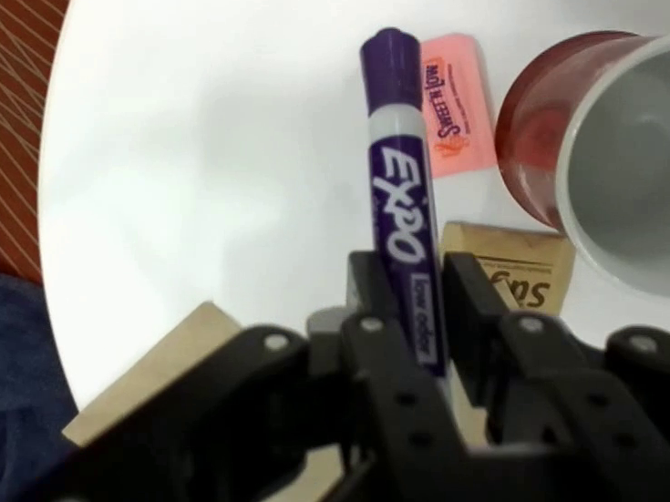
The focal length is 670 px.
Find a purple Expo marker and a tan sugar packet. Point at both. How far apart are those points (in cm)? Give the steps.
Purple Expo marker: at (401, 195), depth ≈ 16.5 cm
Tan sugar packet: at (517, 258), depth ≈ 31.6 cm
Difference in the image plane ≈ 8.3 cm
Depth difference = 31.6 − 16.5 = 15.1 cm
Distance = √(difference in the image plane² + depth difference²) = √(8.3² + 15.1²) = 17.2 cm
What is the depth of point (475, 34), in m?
0.293
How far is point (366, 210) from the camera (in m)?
0.316
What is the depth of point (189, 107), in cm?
30.8
